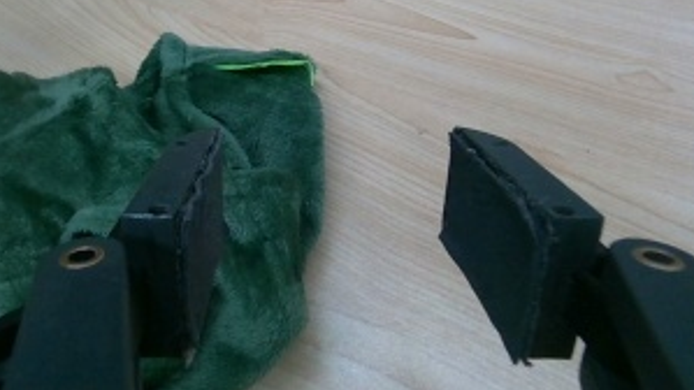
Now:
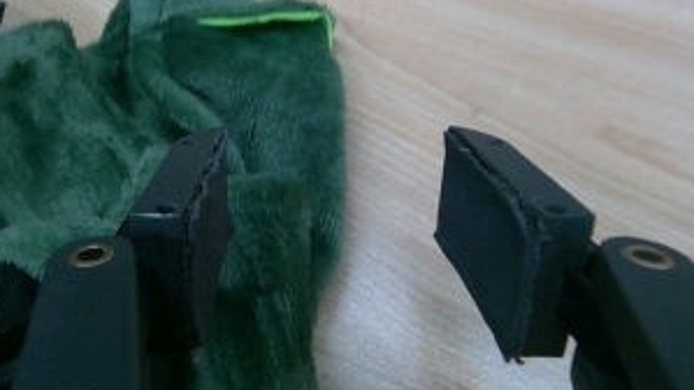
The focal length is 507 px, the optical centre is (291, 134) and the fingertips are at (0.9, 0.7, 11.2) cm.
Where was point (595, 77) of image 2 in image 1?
[506, 106]
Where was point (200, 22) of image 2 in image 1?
[216, 67]
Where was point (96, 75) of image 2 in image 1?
[135, 107]
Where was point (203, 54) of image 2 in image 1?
[219, 89]
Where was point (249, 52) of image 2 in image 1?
[253, 88]
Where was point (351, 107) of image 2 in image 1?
[328, 130]
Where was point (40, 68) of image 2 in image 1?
[94, 101]
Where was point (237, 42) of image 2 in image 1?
[245, 81]
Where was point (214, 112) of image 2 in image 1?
[229, 131]
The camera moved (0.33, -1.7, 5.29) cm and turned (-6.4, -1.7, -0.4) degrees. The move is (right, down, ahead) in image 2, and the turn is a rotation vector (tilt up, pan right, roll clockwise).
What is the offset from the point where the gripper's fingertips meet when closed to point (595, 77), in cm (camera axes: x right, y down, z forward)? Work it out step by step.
In image 1: (506, 106)
Lens distortion: small
Corrected for the turn = (506, 106) rotated by (6.4, 1.7, 0.4) degrees = (527, 49)
Parallax in x = 527 - 595 = -68 px
Pixels from centre = 527 - 291 = 236 px
Depth = (focal length * move right - pixels from centre * move ahead) / parallax = (507 * 0.33 - 236 * 5.29) / (-68) = (167.31 - 1248.44) / (-68) = -1081.13 / (-68) = 15.9 cm
Right of the camera = (x - centre x) * depth / focal length = (595 - 291) * 15.9 / 507 = 9.5 cm
Down from the camera = (y - centre y) * depth / focal length = (77 - 134) * 15.9 / 507 = -1.8 cm
From the fingertips = (right, down, depth) - fingertips = (9.5, -1.8, 15.9) - (0.9, 0.7, 11.2) = (8.6, -2.5, 4.7) cm
Between the fingers? no
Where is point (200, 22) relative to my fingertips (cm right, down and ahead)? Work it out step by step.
In image 1: (216, 67)
Lens distortion: small
Corrected for the turn = (216, 67) rotated by (6.4, 1.7, 0.4) degrees = (231, 8)
Parallax in x = 231 - 200 = 31 px
Pixels from centre = 231 - 291 = -60 px
Depth = (focal length * move right - pixels from centre * move ahead) / parallax = (507 * 0.33 - (-60) * 5.29) / 31 = (167.31 - (-317.4)) / 31 = 484.71 / 31 = 15.6 cm
Right of the camera = (x - centre x) * depth / focal length = (200 - 291) * 15.6 / 507 = -2.8 cm
Down from the camera = (y - centre y) * depth / focal length = (22 - 134) * 15.6 / 507 = -3.4 cm
From the fingertips = (right, down, depth) - fingertips = (-2.8, -3.4, 15.6) - (0.9, 0.7, 11.2) = (-3.7, -4.1, 4.4) cm
Between the fingers? no
